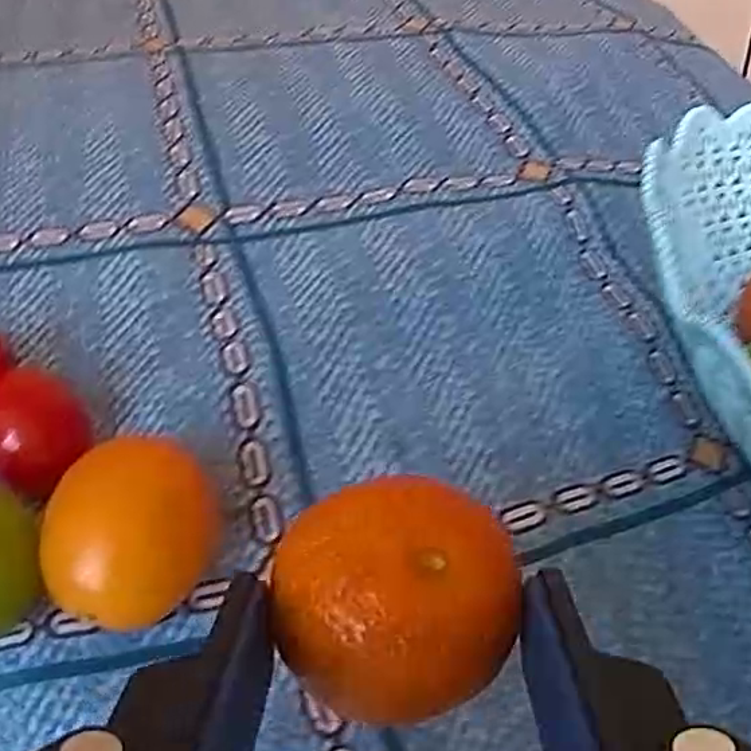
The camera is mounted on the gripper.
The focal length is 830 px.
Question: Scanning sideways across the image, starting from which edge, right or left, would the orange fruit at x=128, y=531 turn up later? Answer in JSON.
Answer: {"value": "right"}

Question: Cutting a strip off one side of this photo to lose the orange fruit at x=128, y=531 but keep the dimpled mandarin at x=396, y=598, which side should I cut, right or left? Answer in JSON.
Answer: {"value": "left"}

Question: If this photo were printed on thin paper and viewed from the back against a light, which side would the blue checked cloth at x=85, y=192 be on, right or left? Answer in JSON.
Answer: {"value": "right"}

